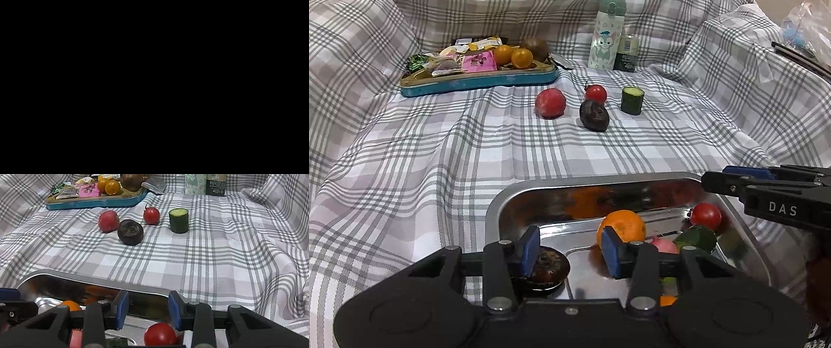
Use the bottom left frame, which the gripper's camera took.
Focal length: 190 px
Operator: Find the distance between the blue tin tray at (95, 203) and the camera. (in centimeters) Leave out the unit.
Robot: 46.5
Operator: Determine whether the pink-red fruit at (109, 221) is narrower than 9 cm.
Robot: yes
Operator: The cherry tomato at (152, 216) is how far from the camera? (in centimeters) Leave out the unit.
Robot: 36.7
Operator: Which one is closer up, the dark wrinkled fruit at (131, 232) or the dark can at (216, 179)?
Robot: dark wrinkled fruit
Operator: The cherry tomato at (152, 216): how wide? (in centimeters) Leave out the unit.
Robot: 3.5
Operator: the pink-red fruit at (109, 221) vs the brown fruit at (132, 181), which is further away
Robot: brown fruit
